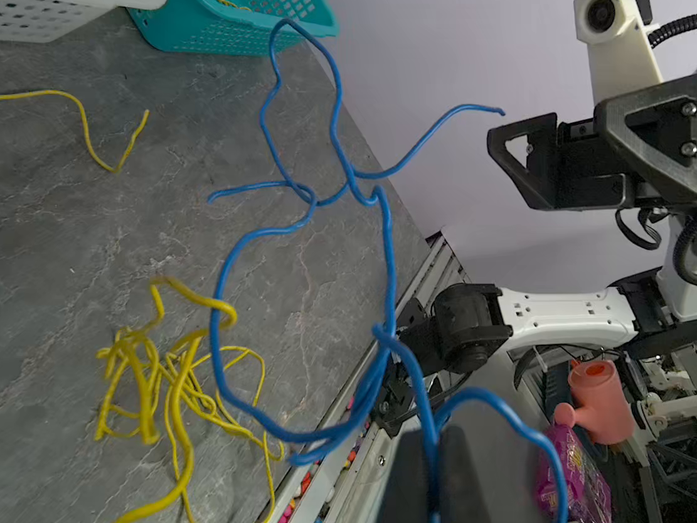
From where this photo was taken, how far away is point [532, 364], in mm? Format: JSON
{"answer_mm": 820}
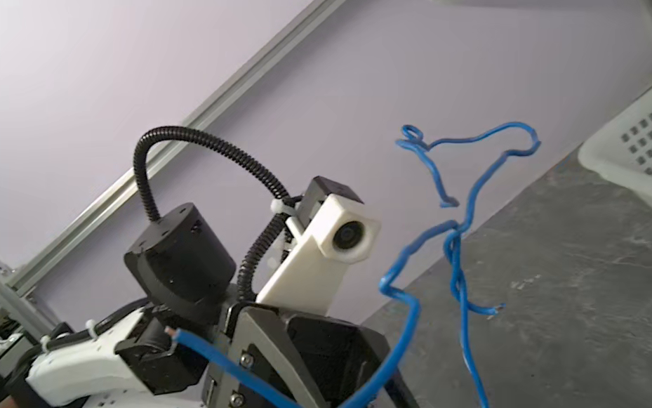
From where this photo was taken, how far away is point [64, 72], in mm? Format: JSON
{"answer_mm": 638}
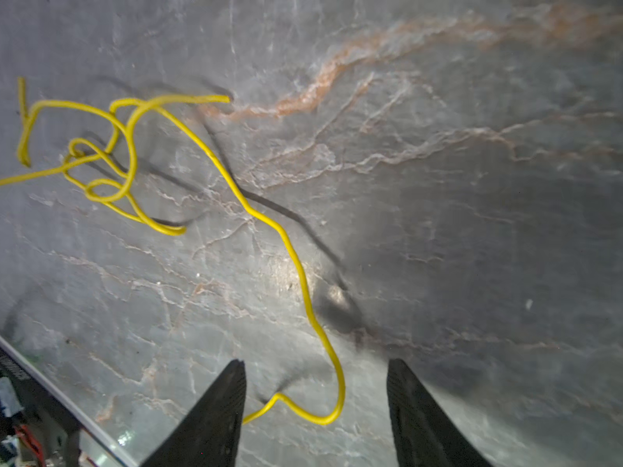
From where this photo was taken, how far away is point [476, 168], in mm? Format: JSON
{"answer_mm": 88}
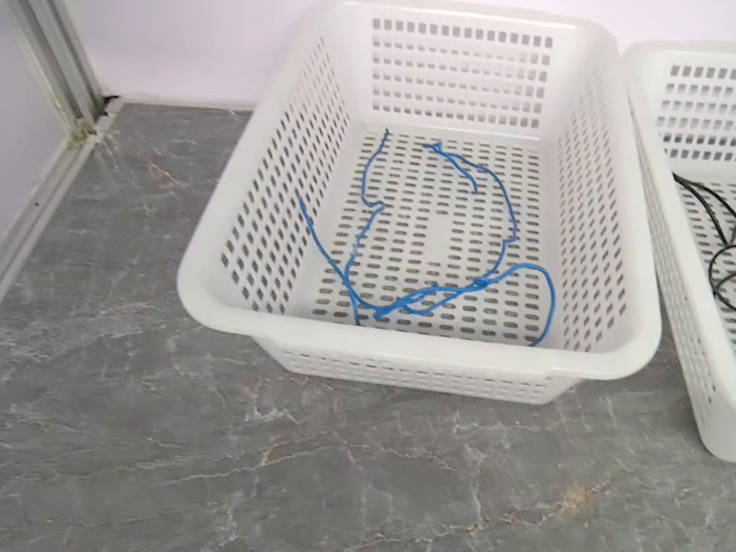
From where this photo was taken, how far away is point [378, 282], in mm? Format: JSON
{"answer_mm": 442}
